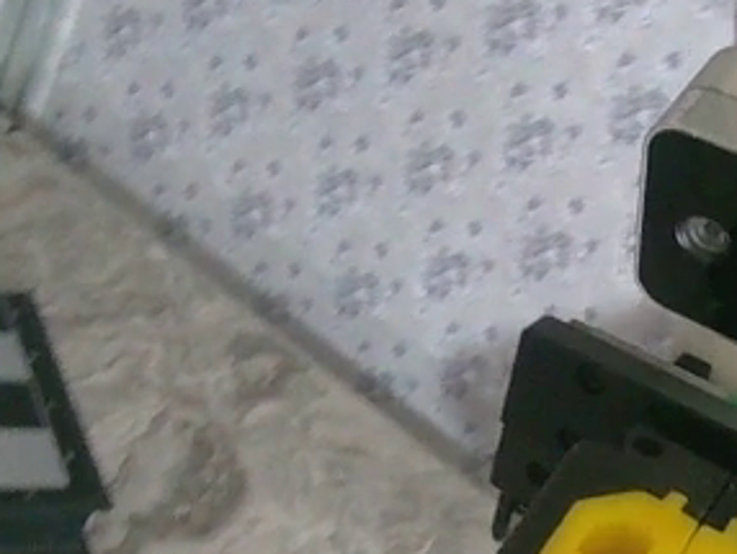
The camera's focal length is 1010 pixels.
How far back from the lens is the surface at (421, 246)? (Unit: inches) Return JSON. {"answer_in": 33.4}
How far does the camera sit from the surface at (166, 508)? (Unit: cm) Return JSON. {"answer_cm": 62.1}
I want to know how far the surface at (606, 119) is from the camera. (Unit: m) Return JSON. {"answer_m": 0.753}
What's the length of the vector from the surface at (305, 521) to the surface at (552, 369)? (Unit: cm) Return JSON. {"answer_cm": 49.6}
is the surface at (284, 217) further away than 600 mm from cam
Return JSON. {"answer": true}
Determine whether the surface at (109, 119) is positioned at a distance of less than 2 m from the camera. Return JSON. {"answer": true}
